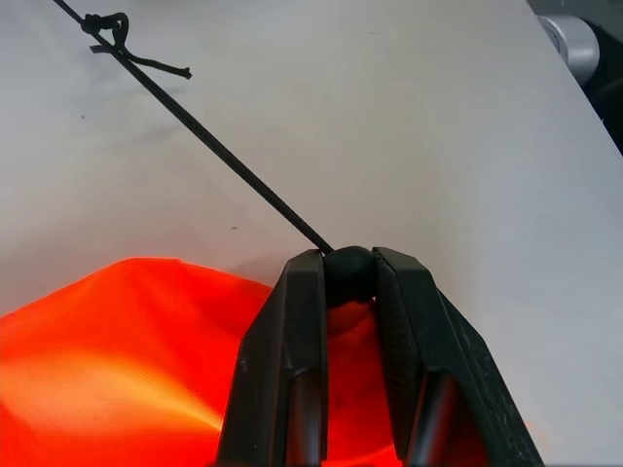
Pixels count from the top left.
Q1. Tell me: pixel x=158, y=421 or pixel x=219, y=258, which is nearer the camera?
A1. pixel x=158, y=421

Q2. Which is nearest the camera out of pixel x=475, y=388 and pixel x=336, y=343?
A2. pixel x=475, y=388

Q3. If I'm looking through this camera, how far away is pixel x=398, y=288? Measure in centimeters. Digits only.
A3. 7.4

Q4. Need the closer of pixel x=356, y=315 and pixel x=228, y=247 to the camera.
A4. pixel x=356, y=315

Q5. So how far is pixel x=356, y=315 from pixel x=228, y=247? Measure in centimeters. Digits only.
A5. 5.1

